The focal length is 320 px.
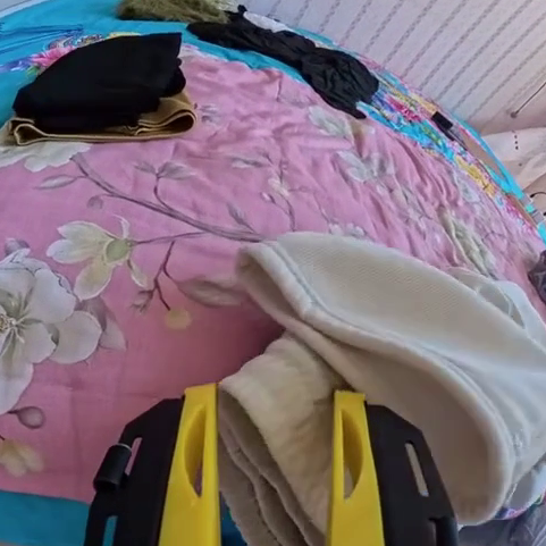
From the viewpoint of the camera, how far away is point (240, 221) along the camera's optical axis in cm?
35.0

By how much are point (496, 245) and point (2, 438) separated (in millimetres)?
975

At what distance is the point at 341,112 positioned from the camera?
741 mm

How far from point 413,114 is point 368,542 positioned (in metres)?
1.482

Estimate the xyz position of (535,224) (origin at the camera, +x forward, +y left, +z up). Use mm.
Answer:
(1213, -1172, 327)

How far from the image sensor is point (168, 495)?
62 mm

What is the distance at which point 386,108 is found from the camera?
3.512ft

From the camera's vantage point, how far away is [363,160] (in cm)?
65.0

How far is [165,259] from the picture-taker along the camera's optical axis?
11.25 inches

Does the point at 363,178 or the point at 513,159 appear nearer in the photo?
the point at 363,178

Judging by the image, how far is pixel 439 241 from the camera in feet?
1.932

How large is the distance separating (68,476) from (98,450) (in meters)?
0.032

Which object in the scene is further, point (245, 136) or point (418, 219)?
point (418, 219)

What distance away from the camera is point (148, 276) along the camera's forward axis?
0.880ft

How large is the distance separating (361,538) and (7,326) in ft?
0.884

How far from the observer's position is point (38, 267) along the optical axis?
0.232 meters

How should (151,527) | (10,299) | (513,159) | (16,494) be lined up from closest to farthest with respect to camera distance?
(151,527), (16,494), (10,299), (513,159)

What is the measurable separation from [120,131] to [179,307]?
0.931ft

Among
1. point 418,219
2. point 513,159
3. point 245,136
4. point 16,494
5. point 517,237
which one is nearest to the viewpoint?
point 16,494

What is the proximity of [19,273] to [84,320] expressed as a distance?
7.7cm

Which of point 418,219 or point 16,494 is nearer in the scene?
point 16,494

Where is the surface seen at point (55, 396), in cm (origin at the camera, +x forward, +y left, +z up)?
(18.7, 15.9, -7.6)

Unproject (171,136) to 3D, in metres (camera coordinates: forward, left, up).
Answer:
(0.429, 0.135, 0.195)
